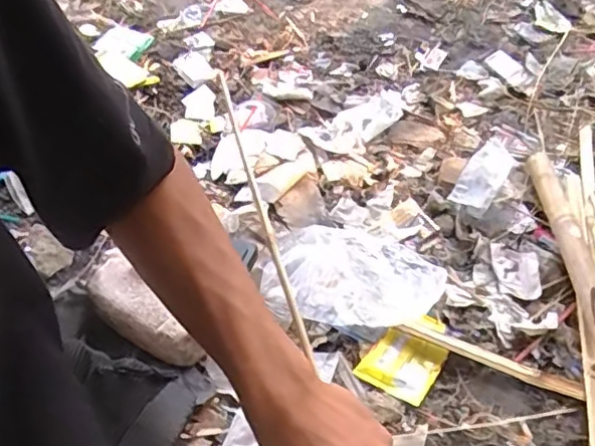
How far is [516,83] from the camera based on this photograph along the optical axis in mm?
1274

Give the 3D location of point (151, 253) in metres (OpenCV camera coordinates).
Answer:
(-0.107, 0.023, 0.451)

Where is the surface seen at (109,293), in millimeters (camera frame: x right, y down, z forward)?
(-263, 99, 857)

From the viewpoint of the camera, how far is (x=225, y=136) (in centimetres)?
124.5

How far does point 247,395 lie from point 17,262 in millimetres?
168

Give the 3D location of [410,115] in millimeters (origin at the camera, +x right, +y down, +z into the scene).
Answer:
(232, -221, 1234)

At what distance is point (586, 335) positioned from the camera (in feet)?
2.730

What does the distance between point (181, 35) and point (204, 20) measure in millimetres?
73

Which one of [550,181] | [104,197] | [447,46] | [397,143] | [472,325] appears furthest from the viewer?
[447,46]

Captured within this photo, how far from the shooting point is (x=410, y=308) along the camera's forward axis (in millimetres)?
898

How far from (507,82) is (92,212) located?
1070 mm

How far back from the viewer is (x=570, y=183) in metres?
1.067

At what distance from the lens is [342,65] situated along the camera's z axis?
1363mm

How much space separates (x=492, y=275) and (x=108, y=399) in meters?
0.680

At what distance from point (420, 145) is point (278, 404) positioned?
86.8 centimetres

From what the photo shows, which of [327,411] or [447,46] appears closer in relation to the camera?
[327,411]

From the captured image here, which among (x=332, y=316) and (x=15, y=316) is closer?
(x=15, y=316)

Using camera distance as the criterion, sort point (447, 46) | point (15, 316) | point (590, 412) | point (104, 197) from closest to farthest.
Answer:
point (15, 316)
point (104, 197)
point (590, 412)
point (447, 46)

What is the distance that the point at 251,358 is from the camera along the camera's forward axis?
0.410 m

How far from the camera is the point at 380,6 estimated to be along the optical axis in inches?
58.18

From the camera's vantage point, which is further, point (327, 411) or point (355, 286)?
point (355, 286)

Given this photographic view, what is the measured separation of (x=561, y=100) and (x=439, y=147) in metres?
0.303

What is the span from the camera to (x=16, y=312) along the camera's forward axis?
378mm
